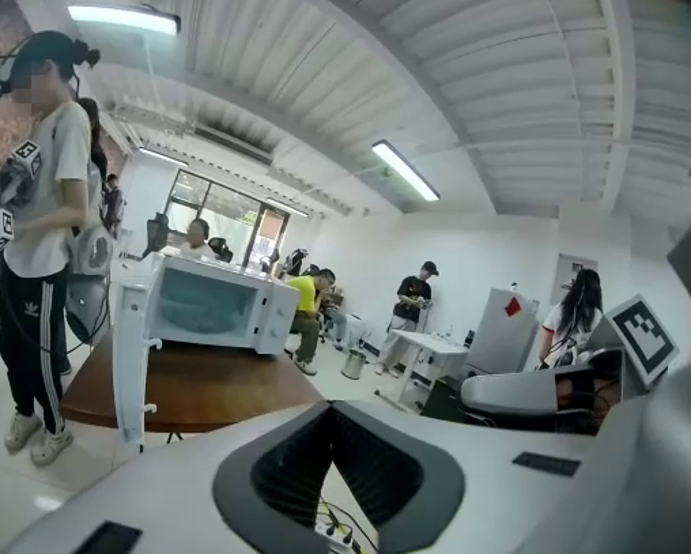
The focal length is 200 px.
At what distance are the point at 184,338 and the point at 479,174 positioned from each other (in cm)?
299.6

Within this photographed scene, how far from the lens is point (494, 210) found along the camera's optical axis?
264.5 cm

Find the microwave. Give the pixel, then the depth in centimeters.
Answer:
(208,306), 55.8 centimeters

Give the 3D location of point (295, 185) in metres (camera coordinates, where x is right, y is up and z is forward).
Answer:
(-1.145, 2.161, 4.582)

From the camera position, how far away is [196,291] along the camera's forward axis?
527mm

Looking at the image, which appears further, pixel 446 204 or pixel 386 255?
pixel 386 255

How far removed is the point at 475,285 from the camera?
2785 mm

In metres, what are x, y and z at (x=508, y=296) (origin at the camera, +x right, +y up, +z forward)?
(1.748, -0.174, 1.891)

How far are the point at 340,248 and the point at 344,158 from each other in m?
2.45

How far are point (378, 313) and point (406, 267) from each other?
1.01 m

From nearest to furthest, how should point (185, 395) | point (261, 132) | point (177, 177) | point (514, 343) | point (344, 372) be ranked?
point (185, 395)
point (514, 343)
point (344, 372)
point (261, 132)
point (177, 177)

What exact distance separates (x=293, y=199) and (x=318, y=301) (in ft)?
12.98

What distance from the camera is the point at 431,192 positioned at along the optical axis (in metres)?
2.58

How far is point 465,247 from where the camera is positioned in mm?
3053

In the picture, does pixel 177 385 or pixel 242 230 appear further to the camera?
pixel 242 230

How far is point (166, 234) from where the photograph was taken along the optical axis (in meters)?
2.71

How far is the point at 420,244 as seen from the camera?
3666mm

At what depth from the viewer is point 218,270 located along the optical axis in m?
0.54
